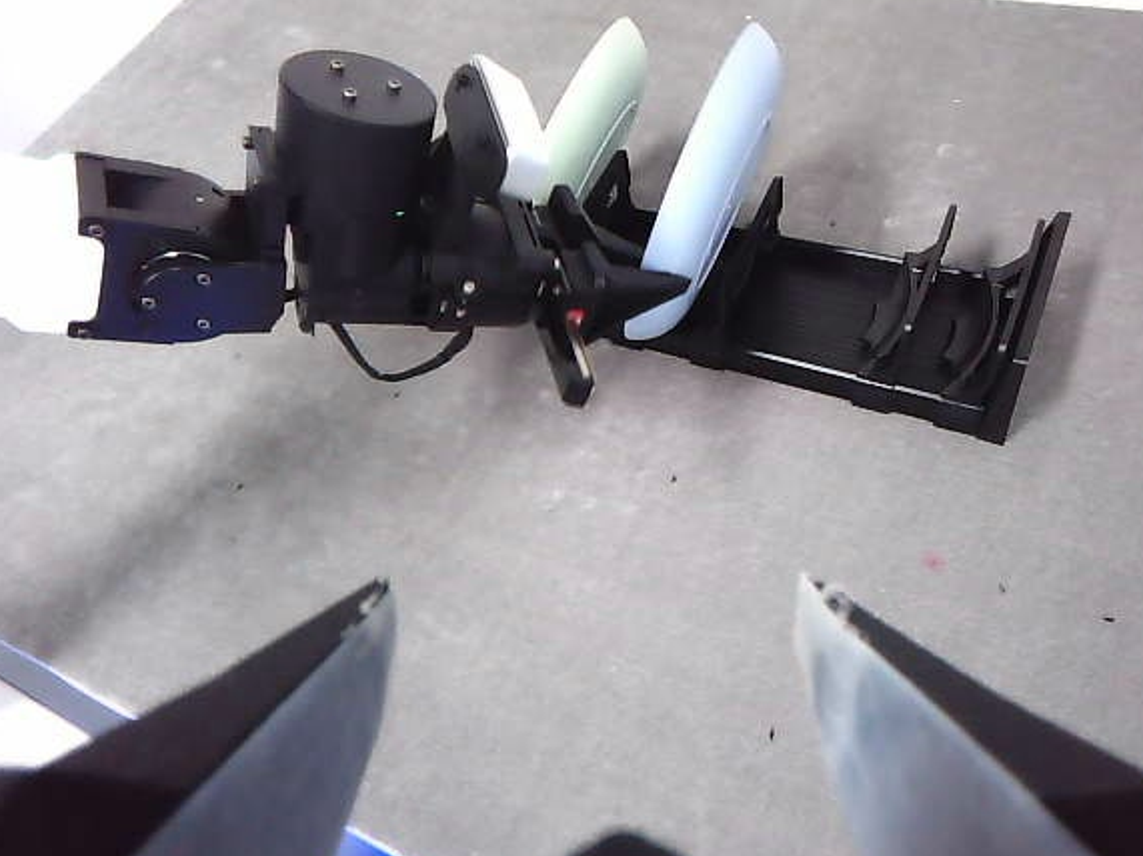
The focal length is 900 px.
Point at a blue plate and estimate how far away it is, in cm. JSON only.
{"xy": [715, 143], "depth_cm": 46.2}
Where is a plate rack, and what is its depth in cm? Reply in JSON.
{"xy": [897, 333], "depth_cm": 56.0}
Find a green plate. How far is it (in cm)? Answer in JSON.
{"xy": [597, 97], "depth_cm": 53.0}
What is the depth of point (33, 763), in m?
0.53
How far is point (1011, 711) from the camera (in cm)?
9.5
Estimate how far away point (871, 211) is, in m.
0.66
